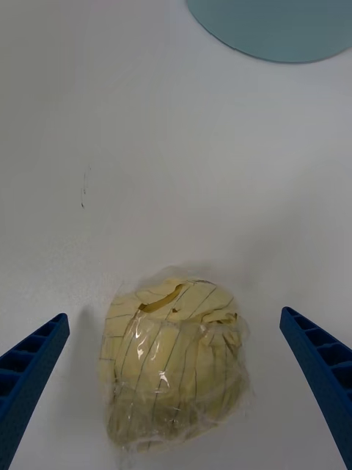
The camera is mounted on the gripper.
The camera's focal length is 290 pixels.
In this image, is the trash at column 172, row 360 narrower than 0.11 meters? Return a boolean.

True

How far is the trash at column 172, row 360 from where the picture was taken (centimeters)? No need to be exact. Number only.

10

